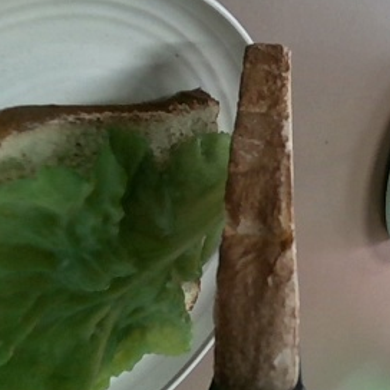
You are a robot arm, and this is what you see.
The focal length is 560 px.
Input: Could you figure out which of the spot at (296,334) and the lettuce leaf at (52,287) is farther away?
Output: lettuce leaf at (52,287)
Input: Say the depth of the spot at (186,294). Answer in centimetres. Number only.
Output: 26.6
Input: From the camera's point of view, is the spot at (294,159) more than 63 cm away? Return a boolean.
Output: False
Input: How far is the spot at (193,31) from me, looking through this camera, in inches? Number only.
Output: 9.0
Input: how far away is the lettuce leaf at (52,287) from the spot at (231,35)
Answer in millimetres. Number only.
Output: 120
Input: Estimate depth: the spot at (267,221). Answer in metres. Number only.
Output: 0.132
